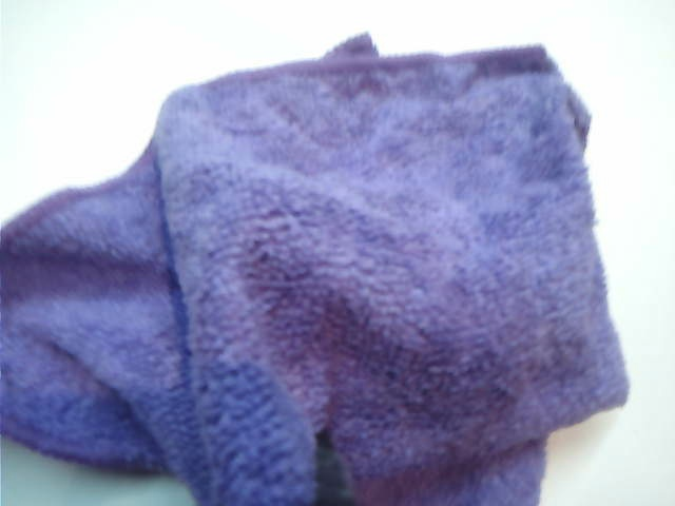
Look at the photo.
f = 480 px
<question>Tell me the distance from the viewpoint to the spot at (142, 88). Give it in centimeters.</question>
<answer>About 16.8 cm.</answer>
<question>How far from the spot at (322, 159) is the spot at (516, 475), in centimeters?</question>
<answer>I'd say 10.4 cm.</answer>
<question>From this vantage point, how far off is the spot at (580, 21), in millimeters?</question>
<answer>Depth: 223 mm.</answer>
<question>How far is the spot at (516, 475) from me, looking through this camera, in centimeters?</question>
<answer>Looks like 12.8 cm.</answer>
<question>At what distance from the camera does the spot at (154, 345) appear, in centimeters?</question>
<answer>The camera is 12.0 cm from the spot at (154, 345).</answer>
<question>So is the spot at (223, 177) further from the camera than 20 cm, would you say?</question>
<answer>No</answer>
